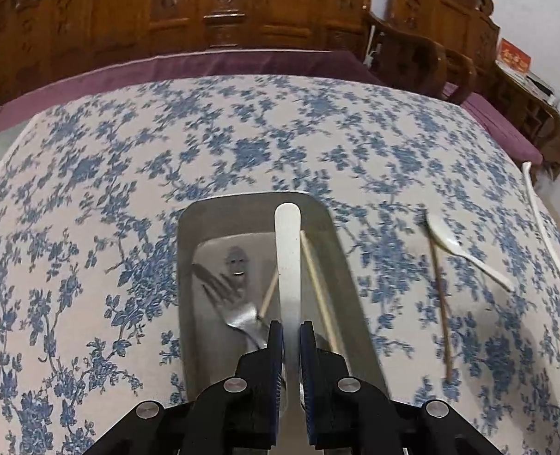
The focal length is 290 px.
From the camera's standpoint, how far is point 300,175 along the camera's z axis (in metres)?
0.34

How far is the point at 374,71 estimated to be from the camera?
36.79 inches

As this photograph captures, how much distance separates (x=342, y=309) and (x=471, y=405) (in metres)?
0.17

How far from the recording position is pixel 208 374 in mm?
190

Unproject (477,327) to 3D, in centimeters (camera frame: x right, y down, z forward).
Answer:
(20.9, 10.0, 23.4)

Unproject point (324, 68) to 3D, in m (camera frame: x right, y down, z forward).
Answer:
(0.149, -0.565, 0.883)

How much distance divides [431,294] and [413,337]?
5.6 centimetres

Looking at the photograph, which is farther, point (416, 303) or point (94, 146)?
point (94, 146)

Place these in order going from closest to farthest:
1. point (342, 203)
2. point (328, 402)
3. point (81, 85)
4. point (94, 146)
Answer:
point (328, 402)
point (342, 203)
point (94, 146)
point (81, 85)

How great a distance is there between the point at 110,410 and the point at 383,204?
1.150ft

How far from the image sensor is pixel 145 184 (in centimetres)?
30.7

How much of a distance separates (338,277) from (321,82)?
1.534ft

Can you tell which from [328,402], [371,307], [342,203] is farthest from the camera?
[342,203]

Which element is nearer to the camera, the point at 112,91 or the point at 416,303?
the point at 416,303

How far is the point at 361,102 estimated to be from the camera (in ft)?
1.63

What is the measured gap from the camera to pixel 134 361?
18.8cm

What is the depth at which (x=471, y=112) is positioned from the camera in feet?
2.75

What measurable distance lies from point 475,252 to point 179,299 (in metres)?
0.34

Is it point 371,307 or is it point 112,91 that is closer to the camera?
point 371,307

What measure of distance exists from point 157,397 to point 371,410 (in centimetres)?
18.2

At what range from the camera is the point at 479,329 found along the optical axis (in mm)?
232

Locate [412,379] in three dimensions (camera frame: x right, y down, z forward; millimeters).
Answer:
(114, 128, 200)

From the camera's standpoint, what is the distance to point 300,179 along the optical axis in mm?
333
